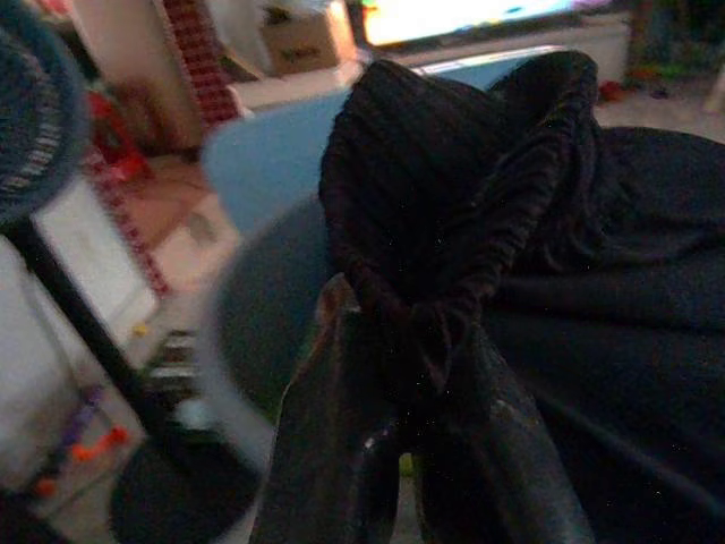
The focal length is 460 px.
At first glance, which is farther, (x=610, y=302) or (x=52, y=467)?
(x=52, y=467)

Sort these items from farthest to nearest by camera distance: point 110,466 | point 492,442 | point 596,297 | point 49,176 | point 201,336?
point 110,466 → point 49,176 → point 201,336 → point 596,297 → point 492,442

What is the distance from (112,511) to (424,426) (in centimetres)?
97.6

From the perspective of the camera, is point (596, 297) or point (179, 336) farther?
point (179, 336)

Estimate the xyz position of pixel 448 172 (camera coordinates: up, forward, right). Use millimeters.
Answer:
(22, 104, 19)

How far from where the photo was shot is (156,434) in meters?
0.839

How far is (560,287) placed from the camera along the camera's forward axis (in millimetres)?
113

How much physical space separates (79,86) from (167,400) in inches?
22.48

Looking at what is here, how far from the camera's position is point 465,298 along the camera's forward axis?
69 mm

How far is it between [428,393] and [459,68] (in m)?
0.422

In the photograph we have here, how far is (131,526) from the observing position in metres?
0.798

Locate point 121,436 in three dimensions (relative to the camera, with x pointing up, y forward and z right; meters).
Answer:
(-0.341, 0.952, -0.506)

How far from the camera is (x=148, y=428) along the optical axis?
0.832m

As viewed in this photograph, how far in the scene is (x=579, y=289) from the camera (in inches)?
4.52

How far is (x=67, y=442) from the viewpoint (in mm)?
960

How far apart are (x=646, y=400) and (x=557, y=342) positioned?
0.024 m

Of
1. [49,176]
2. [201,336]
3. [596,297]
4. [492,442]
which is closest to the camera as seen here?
[492,442]

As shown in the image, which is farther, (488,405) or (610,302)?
(610,302)

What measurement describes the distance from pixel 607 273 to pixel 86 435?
3.688ft

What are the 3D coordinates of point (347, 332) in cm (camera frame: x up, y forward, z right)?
(-0.9, 6.8, -0.3)

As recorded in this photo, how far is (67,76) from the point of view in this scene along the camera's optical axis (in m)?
0.501

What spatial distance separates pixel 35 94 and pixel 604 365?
1.987ft

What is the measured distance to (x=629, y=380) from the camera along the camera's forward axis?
0.361 ft
